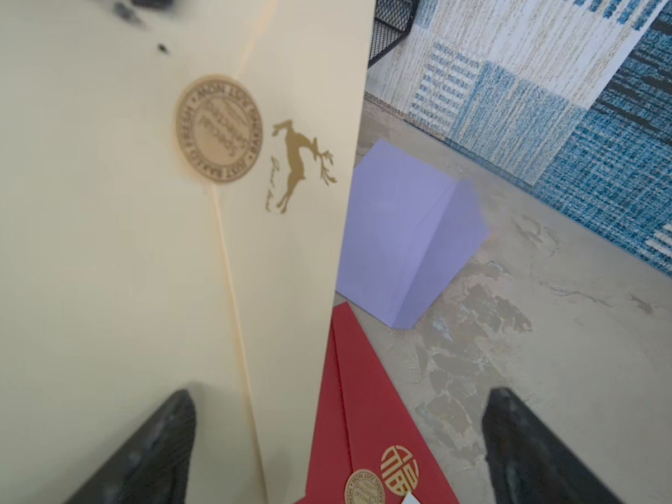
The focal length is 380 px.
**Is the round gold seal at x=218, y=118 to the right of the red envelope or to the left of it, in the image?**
left

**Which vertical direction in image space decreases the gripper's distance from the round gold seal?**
up

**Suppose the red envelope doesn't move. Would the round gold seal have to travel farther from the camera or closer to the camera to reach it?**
farther

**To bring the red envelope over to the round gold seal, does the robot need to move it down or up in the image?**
up

